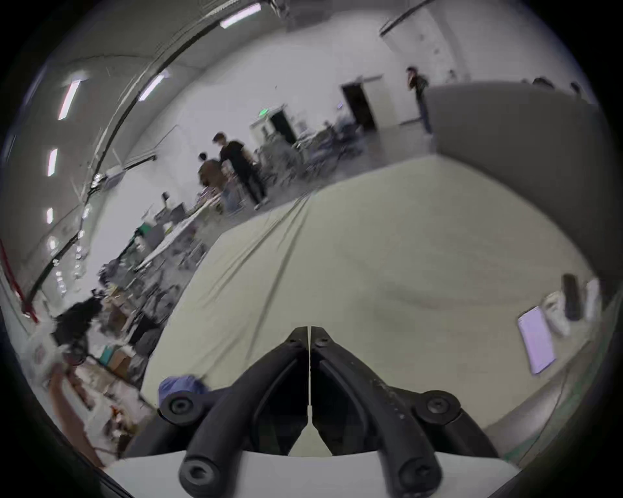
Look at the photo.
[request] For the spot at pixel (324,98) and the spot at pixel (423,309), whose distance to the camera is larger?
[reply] The spot at pixel (324,98).
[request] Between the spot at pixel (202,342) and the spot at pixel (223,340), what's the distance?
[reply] About 131 millimetres.
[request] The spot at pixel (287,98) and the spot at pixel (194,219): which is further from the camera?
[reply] The spot at pixel (287,98).
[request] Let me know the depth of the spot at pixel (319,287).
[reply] About 617 millimetres.
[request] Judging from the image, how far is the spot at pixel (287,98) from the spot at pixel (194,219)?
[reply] About 5875 millimetres.
